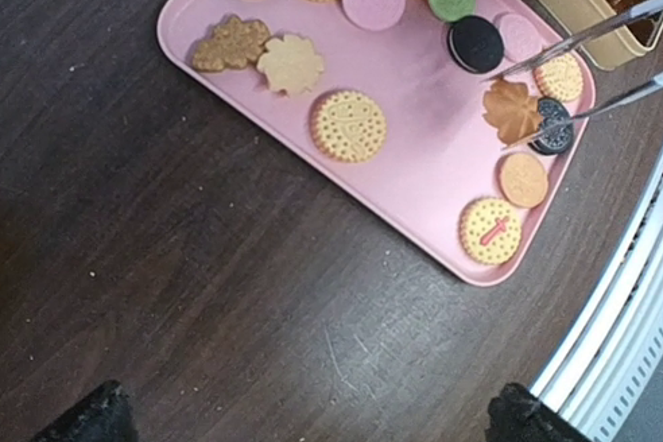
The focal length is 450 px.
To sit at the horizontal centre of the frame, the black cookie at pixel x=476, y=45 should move left.
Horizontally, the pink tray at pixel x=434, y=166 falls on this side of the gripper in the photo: right
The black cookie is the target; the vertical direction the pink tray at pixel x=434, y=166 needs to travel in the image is up.
